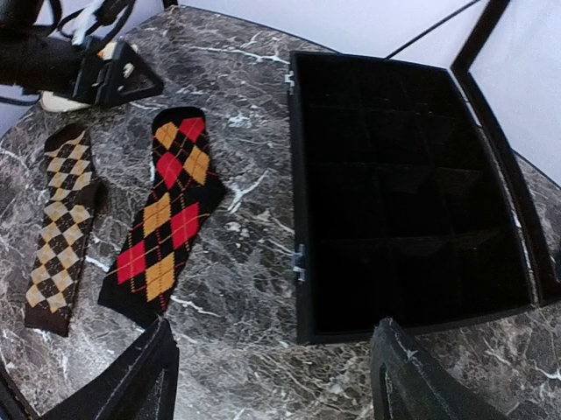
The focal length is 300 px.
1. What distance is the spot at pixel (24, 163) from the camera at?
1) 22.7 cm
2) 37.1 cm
2)
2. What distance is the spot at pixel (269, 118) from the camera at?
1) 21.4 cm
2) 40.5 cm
2)
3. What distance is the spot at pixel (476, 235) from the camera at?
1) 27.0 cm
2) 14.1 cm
1)
